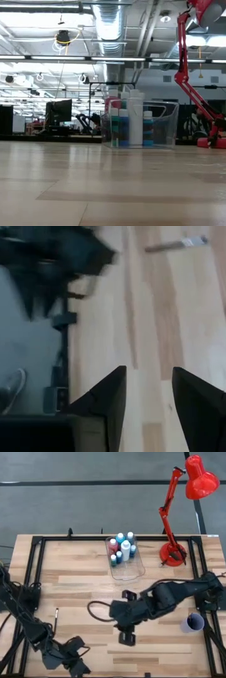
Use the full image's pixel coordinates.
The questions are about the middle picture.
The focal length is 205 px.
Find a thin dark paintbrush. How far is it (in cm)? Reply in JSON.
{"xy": [175, 244], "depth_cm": 44.3}
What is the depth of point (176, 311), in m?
0.408
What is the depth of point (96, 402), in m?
0.066
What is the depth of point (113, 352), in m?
0.410
